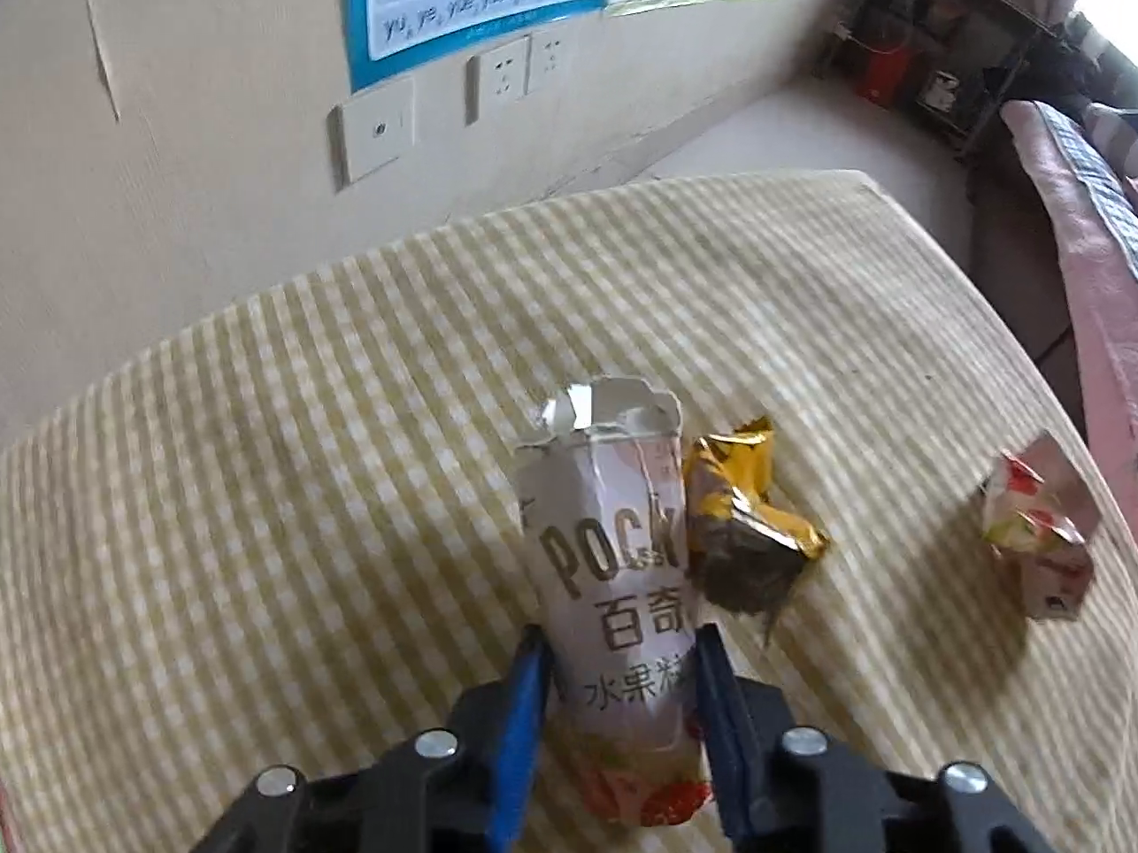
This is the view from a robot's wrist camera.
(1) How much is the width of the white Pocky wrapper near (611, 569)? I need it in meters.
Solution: 0.034 m
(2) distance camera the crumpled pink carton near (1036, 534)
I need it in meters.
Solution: 0.154 m
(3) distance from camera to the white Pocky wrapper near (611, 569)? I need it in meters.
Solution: 0.109 m
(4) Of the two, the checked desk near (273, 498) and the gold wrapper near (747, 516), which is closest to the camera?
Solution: the gold wrapper
